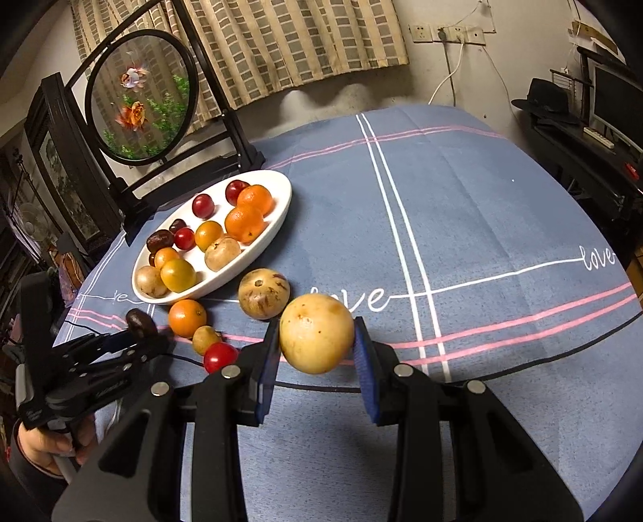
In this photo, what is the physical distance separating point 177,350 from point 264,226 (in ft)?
0.544

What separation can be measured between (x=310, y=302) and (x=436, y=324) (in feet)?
0.312

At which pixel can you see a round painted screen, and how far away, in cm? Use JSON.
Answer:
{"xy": [143, 98], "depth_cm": 30.2}

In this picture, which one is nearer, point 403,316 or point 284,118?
point 403,316

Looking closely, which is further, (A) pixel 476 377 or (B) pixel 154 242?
(B) pixel 154 242

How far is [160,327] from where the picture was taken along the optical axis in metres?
0.237

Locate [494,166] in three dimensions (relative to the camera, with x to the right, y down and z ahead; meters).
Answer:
(0.220, -0.120, 0.234)

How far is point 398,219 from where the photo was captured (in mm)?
226

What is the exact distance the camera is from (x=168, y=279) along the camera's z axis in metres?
0.228

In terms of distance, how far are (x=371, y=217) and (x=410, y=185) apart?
2.55 inches

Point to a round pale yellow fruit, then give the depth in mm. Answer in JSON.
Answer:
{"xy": [316, 338], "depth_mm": 101}

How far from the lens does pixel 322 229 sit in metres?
0.256

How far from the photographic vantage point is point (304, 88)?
2.702 ft

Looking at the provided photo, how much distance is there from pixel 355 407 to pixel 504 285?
135mm

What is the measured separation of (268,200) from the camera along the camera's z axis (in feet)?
0.985

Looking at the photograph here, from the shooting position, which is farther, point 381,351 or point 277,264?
point 277,264

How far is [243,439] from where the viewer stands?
13.5 centimetres

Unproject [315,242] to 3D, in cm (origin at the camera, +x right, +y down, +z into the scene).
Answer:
(-0.3, -2.0, 24.7)

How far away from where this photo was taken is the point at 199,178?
0.443 m
